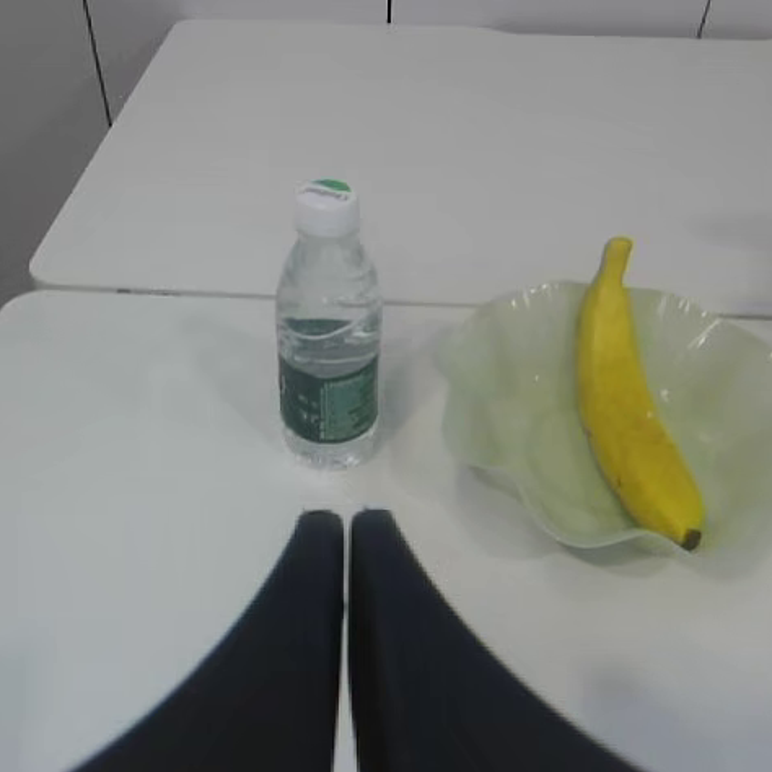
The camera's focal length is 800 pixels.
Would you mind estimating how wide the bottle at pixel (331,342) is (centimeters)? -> ~5 cm
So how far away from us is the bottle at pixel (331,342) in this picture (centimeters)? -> ~41 cm
